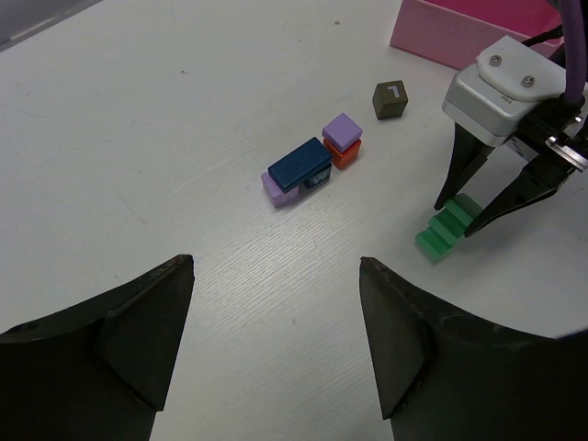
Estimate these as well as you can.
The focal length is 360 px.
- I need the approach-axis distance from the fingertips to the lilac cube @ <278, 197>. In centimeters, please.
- 17.5 centimetres
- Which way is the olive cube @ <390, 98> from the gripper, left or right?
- Right
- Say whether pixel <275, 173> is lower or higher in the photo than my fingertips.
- Higher
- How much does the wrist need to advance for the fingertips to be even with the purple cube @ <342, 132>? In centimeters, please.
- 22.3 centimetres
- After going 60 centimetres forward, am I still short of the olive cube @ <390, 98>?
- No
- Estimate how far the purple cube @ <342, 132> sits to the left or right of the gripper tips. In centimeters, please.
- Right 6.0 centimetres
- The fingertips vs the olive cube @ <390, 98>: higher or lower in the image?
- Lower
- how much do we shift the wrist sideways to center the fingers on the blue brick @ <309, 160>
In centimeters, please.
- Right 2.6 centimetres
